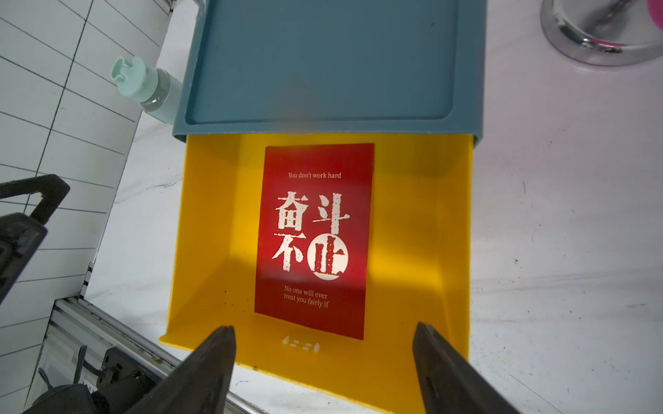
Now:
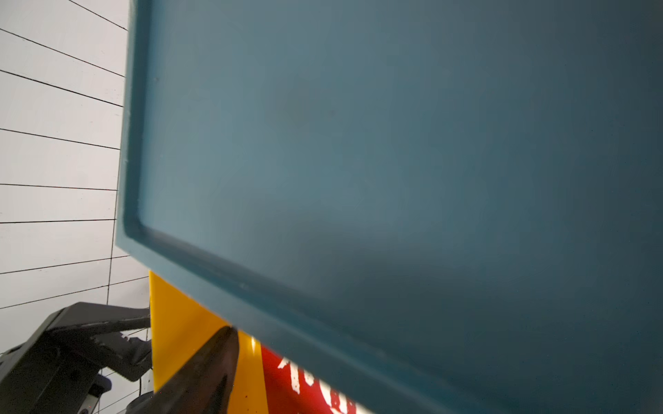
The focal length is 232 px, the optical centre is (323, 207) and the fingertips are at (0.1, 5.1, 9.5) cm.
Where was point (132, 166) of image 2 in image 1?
[194, 88]
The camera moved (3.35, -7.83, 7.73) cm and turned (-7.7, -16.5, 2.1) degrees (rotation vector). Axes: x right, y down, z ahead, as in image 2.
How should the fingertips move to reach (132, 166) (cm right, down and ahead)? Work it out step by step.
In image 1: (194, 88)
Lens distortion: small
Corrected for the turn = (194, 88) rotated by (7.7, 16.5, -2.1) degrees = (261, 66)
Shift in x = 261 − 132 = 129 px
Pixels from centre = 261 − 323 = -62 px
Depth = (focal length × move right − pixels from centre × move ahead) / shift = (232 × 3.35 − (-62) × 7.73) / 129 = (777.2 − (-479.26)) / 129 = 1256.46 / 129 = 9.7 cm
Right of the camera = (x − centre x) × depth / focal length = (132 − 323) × 9.7 / 232 = -8.0 cm
Down from the camera = (y − centre y) × depth / focal length = (166 − 207) × 9.7 / 232 = -1.7 cm
From the fingertips = (right, down, depth) − fingertips = (-8.0, -1.7, 9.7) − (0.1, 5.1, 9.5) = (-8.1, -6.8, 0.2) cm
Between the fingers? no
